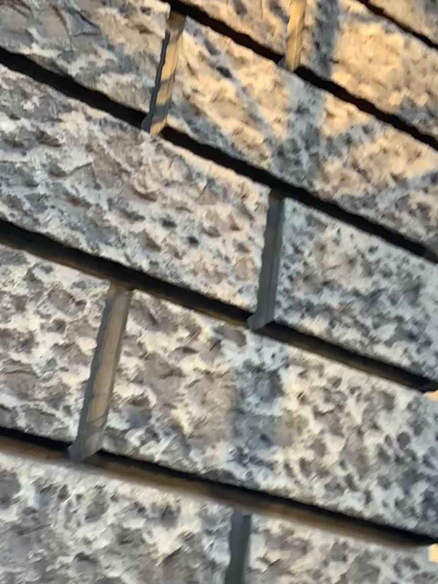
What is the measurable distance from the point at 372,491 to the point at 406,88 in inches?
63.7

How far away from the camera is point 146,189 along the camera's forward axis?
2304mm

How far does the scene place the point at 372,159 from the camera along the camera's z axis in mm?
2870

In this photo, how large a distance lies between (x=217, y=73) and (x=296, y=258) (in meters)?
0.67

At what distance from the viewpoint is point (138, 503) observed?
1949 millimetres

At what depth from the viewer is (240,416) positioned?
221 cm

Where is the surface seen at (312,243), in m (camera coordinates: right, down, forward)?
(0.30, -0.16, 2.59)

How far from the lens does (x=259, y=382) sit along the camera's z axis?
228 centimetres

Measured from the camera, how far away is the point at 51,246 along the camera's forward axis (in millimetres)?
2104

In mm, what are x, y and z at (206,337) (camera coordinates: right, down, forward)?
(-35, 127, 2243)

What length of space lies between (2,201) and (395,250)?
4.42 ft

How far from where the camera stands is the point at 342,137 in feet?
9.28

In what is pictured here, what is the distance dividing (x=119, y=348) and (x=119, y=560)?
528 mm

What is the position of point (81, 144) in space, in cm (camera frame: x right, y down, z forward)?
(-38, -41, 224)

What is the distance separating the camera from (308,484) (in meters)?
2.23

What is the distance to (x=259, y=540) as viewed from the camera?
209cm

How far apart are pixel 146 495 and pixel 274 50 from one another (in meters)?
1.63
